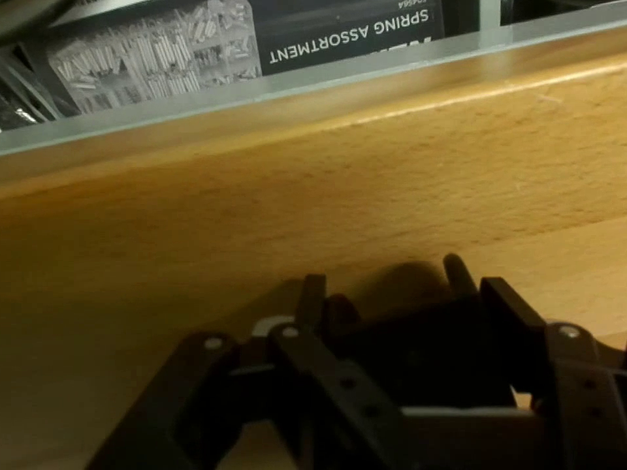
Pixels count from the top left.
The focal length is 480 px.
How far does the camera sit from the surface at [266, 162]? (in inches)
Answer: 5.8 in, roughly.
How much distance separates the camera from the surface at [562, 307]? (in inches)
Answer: Somewhere near 7.5 in.
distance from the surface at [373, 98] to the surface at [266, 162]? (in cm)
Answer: I'd say 4.0 cm.
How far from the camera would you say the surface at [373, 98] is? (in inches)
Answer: Roughly 5.9 in.
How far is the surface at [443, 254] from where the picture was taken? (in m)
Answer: I'd say 0.171 m.
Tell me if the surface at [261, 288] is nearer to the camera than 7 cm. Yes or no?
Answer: no
